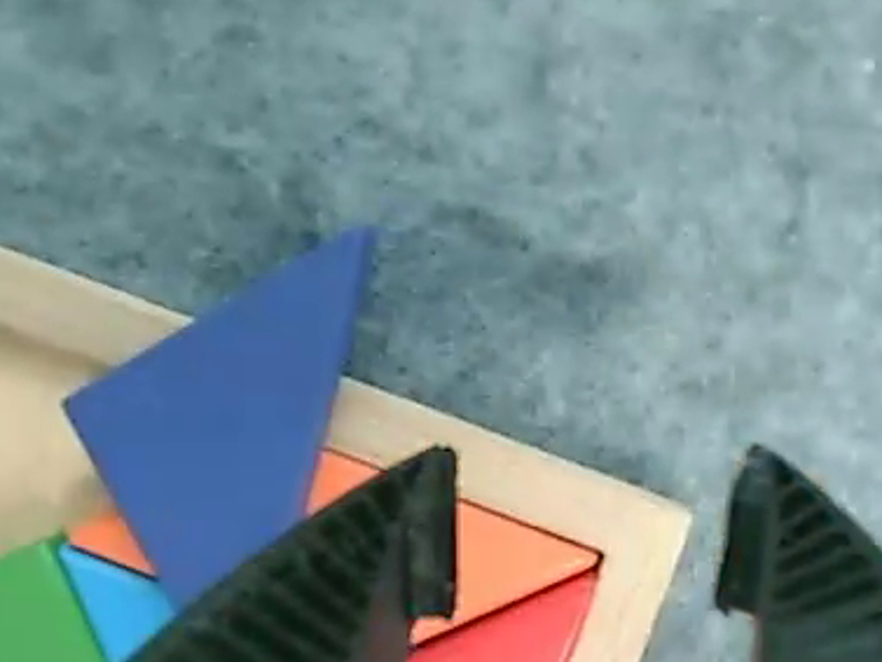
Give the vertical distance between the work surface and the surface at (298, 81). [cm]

It's 0.0cm up.

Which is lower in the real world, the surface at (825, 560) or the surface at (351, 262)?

The surface at (351, 262) is lower.

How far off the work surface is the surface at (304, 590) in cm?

It's 6.1cm up.

